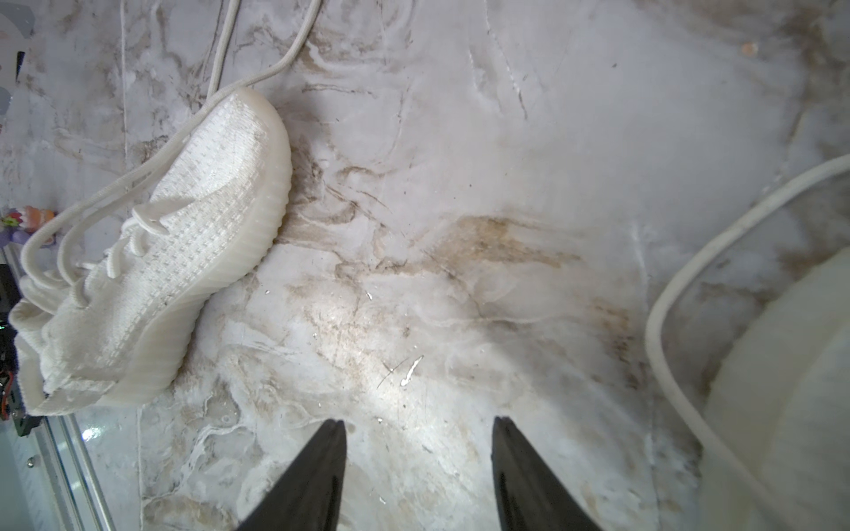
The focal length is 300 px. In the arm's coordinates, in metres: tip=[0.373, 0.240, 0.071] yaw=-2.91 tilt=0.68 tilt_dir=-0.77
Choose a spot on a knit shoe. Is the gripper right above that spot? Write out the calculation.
Knit shoe: at (104, 332)
Spot straight below the gripper: (463, 386)
Offset right in the image ≈ -0.202 m
Offset up in the image ≈ 0.018 m
Image right, in the arm's axes = (cos(yaw), sin(yaw)) = (cos(-2.91), sin(-2.91)) = (-0.973, -0.230)
Image up, in the arm's axes = (-sin(yaw), cos(yaw)) = (0.230, -0.973)
Move = offset right × image right + offset up × image up = -0.202 × (-0.973, -0.230) + 0.018 × (0.230, -0.973) = (0.201, 0.029) m
Target = tip + move = (0.373, 0.240) + (0.201, 0.029) = (0.574, 0.269) m
Length of the move = √(0.201² + 0.029²) = 0.203 m
Lined up (within 0.02 m)? 0.203 ≥ 0.02, so no
